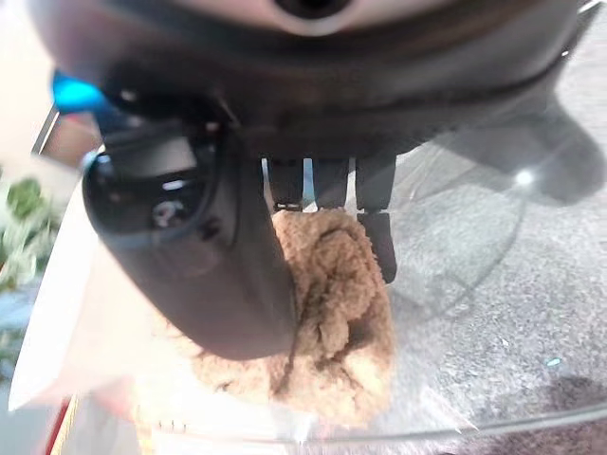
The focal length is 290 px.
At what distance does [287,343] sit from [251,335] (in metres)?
0.016

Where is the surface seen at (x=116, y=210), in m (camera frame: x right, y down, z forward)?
(-0.032, -0.005, 0.049)

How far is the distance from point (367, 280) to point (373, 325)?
0.016 meters

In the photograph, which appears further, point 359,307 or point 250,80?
point 359,307

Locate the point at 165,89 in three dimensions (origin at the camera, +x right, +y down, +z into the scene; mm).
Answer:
(-22, -24, 46)

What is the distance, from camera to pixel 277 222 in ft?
0.366

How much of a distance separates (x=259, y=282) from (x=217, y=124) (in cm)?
3.3

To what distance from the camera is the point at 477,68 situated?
0.158 ft

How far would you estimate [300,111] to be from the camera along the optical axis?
0.053 meters

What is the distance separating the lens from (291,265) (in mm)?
96

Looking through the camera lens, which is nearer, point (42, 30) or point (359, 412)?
point (42, 30)

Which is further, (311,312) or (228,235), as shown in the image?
(311,312)

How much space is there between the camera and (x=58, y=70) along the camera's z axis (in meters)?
0.044

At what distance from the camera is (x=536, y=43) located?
0.045 m

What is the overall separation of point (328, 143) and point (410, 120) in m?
0.017

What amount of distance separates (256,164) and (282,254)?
0.025m

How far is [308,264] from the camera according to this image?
0.097 meters

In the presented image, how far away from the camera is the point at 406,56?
44 mm

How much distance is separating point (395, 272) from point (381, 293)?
1.9cm

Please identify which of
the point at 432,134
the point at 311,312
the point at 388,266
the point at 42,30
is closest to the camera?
the point at 42,30

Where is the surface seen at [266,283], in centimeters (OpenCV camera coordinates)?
(-0.8, 1.1, 6.5)

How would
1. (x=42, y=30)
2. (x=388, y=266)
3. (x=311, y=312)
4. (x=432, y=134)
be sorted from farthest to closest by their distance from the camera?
(x=388, y=266)
(x=311, y=312)
(x=432, y=134)
(x=42, y=30)

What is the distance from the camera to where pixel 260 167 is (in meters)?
0.066
